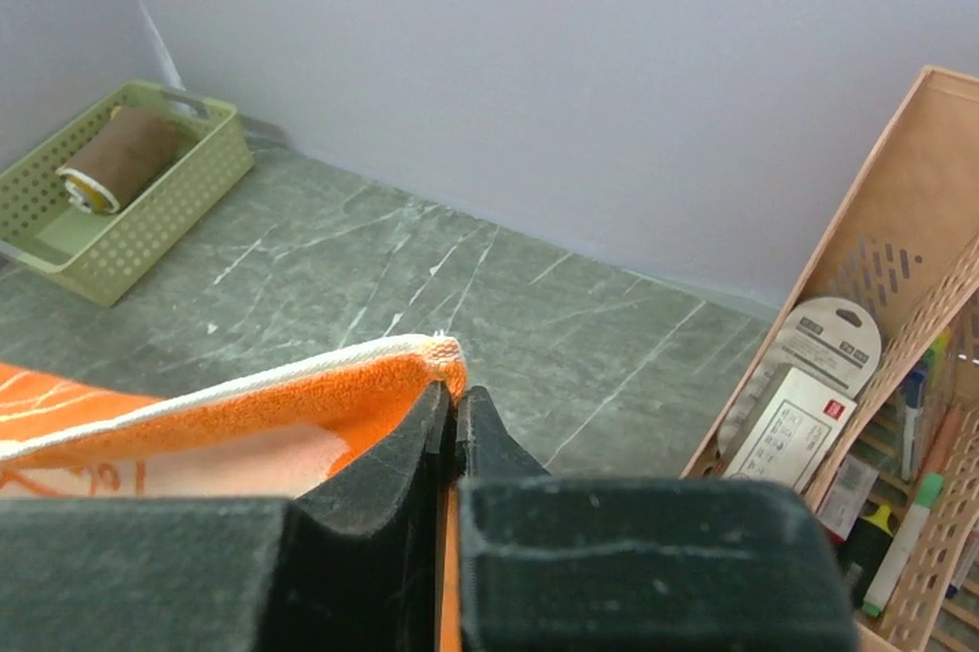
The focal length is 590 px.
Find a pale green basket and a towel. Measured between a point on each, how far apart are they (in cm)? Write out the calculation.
Pale green basket: pixel (93, 251), depth ≈ 63.2 cm
Towel: pixel (257, 433), depth ≈ 16.0 cm
Gap across the image ≈ 37.5 cm
Depth gap = 63.2 - 16.0 = 47.2 cm
Distance = √(gap across the image² + depth gap²) = √(37.5² + 47.2²) = 60.3 cm
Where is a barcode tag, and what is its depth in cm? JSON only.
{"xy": [842, 505], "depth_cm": 45.2}
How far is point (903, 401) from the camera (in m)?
0.421
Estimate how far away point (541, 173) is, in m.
0.602
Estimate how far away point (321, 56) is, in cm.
64.9
